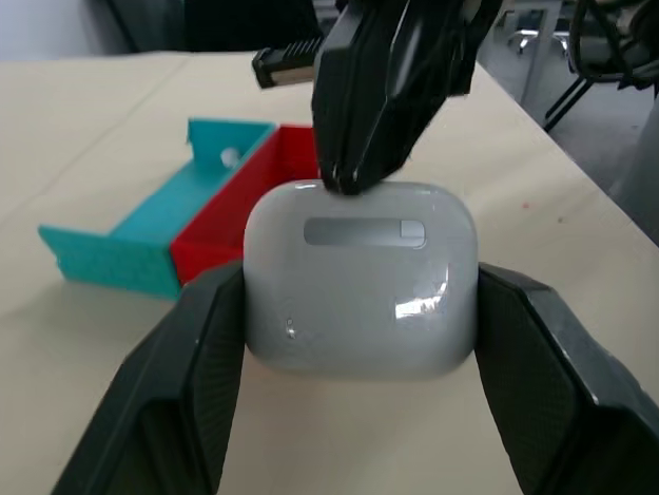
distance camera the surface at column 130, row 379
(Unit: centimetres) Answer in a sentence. The camera sees the surface at column 130, row 379 at a depth of 6.2 centimetres.
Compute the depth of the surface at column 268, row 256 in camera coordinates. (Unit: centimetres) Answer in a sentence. From the viewpoint of this photo, the surface at column 268, row 256 is 8.9 centimetres away.
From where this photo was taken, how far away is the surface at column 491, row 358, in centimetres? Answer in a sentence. The surface at column 491, row 358 is at a depth of 8.5 centimetres.
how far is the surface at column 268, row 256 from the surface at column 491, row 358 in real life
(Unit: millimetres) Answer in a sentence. The vector from the surface at column 491, row 358 to the surface at column 268, row 256 has a length of 51 millimetres.
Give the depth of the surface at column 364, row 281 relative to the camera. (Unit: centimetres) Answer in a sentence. From the lens, the surface at column 364, row 281 is about 8.7 centimetres away.
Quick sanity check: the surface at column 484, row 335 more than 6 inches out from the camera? nope
